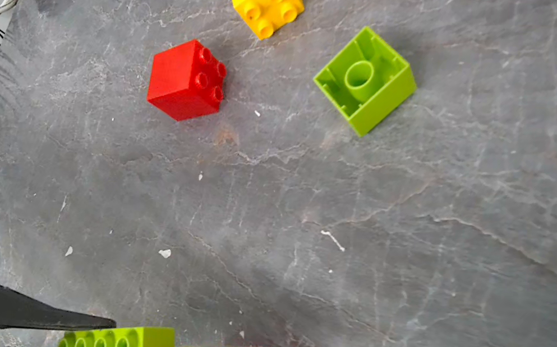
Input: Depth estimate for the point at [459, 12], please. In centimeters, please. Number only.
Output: 20
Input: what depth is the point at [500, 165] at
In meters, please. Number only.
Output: 0.17
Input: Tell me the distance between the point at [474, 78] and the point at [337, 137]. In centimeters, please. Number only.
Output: 6
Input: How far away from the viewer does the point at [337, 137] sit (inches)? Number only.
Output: 8
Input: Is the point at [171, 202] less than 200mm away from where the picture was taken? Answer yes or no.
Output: no
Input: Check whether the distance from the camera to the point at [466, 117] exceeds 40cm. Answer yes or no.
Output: no
